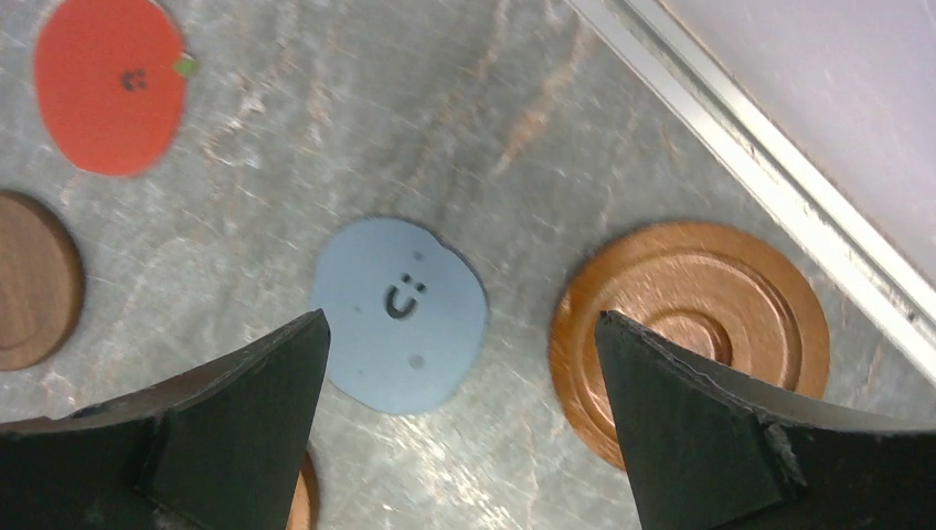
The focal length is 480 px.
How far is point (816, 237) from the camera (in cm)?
19.3
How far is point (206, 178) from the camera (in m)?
0.221
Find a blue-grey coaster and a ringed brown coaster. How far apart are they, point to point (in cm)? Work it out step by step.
Blue-grey coaster: at (397, 293), depth ≈ 21.4 cm
Ringed brown coaster: at (40, 264), depth ≈ 22.9 cm
Offset across the image ≈ 17.6 cm
Depth offset = 22.9 − 21.4 = 1.5 cm
Straight-line distance = √(offset across the image² + depth offset²) = √(17.6² + 1.5²) = 17.7 cm
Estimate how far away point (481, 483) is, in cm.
21.9
